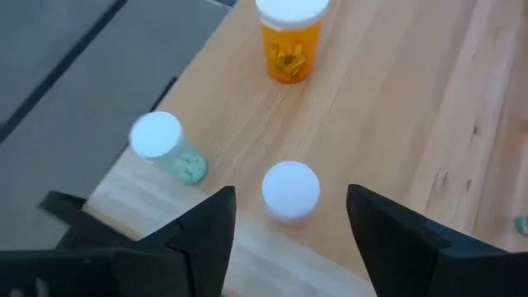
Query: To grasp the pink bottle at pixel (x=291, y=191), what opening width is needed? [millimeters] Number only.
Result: 26
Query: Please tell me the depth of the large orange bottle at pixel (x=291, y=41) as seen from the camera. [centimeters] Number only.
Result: 17.0
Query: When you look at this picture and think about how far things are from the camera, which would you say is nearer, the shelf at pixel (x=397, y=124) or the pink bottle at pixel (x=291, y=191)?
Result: pink bottle
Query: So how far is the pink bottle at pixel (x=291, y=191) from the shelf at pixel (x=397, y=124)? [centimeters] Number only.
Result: 11.8
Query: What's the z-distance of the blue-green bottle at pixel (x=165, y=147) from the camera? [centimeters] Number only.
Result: 13.7
